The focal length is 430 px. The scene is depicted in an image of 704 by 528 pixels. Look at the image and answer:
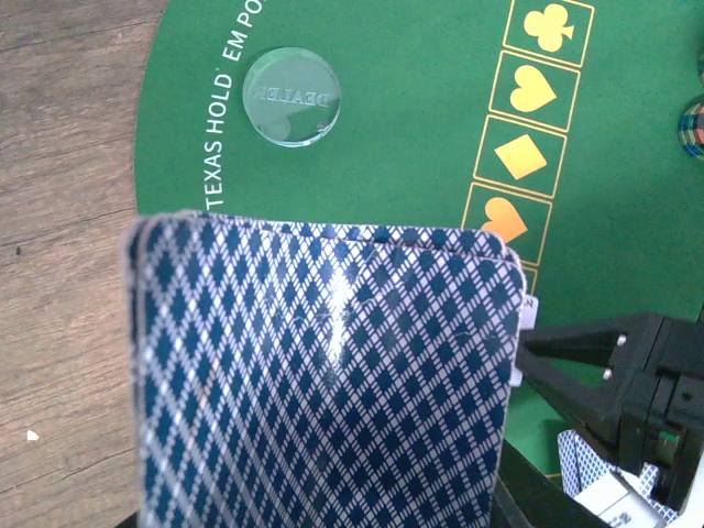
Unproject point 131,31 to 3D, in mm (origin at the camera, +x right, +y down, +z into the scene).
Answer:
(-143, -150, 270)

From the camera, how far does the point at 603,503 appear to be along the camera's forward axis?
0.558ft

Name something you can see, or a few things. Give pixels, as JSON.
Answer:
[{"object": "clear dealer button", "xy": [290, 95]}]

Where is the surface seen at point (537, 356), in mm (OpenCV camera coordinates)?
(108, 53, 257)

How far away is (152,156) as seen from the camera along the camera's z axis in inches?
10.48

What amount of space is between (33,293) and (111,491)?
5.13 inches

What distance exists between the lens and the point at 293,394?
2.46 inches

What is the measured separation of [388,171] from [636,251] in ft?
0.57

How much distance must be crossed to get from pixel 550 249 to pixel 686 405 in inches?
5.28

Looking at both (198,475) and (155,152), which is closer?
(198,475)

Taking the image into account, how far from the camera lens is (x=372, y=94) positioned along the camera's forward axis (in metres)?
0.28

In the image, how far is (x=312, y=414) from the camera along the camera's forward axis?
6.3 cm

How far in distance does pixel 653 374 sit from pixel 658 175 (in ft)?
0.54

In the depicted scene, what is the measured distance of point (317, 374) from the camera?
63mm

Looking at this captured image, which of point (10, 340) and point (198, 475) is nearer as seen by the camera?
point (198, 475)

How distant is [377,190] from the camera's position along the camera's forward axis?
274mm

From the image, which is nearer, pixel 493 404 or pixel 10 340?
pixel 493 404

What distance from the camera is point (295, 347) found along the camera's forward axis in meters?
0.06
